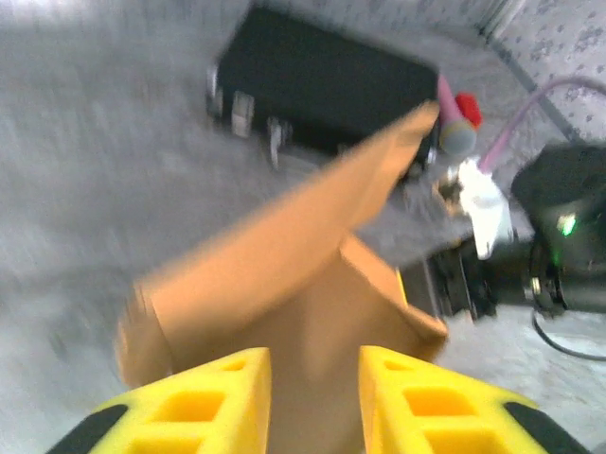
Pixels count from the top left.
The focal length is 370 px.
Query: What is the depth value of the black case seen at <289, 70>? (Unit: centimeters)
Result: about 47.7 centimeters
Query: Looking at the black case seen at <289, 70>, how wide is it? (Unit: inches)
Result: about 9.1 inches
